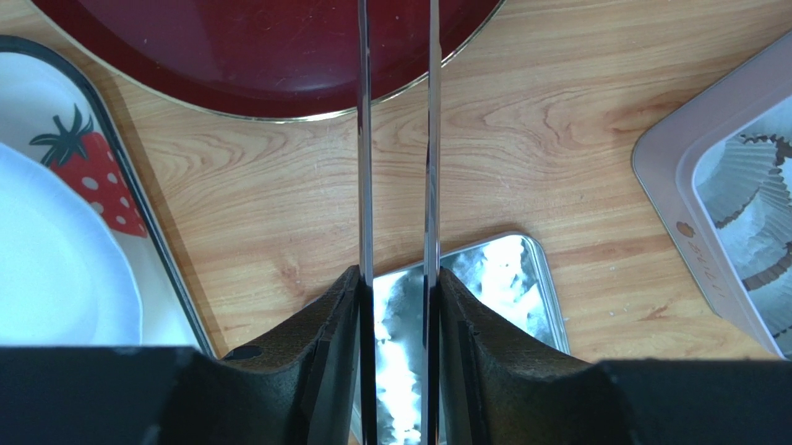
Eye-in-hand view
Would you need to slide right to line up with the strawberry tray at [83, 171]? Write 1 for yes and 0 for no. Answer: 0
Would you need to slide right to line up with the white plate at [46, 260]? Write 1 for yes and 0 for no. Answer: 0
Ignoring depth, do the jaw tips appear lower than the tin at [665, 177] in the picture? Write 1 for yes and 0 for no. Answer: 1
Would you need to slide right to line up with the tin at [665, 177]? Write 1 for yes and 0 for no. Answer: 1
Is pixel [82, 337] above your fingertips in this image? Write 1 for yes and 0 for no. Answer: 0
